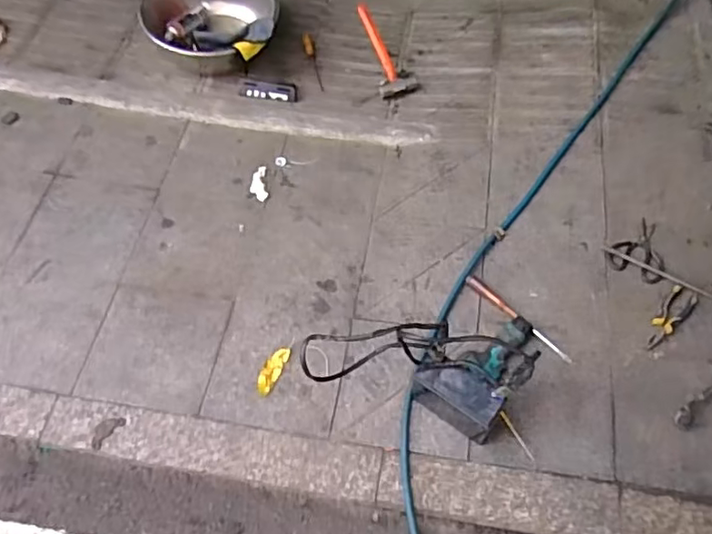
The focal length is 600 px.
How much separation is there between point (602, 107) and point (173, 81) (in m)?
1.229

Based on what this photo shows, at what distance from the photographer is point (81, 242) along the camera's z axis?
153.4 centimetres

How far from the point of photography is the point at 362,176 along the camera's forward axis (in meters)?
1.644

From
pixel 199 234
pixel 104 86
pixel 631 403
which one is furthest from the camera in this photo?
pixel 104 86

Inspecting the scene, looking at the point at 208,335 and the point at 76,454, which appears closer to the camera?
the point at 76,454

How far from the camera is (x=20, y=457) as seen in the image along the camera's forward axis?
1.267 metres

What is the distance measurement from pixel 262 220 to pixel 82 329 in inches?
19.90

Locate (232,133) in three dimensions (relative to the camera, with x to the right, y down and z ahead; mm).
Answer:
(-351, -377, 1708)

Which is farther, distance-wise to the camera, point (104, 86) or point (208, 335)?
point (104, 86)

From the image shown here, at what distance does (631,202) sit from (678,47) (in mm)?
600

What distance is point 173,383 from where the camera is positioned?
53.25 inches

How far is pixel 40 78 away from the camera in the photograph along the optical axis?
1805mm

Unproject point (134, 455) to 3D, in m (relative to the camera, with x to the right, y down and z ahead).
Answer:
(-0.466, 0.398, 1.274)

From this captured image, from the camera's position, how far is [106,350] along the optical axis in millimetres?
1392

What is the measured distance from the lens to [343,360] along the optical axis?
1.390 m

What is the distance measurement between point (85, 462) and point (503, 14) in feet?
5.554

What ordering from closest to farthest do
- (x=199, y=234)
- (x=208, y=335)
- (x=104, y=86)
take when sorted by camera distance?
(x=208, y=335) → (x=199, y=234) → (x=104, y=86)

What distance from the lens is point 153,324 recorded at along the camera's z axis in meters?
1.423

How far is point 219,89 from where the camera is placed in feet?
5.759

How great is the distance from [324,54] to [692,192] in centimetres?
111.7

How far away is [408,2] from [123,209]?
1139 millimetres

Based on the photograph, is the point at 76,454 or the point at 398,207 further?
the point at 398,207

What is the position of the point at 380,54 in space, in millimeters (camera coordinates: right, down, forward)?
(72, -631, 1787)
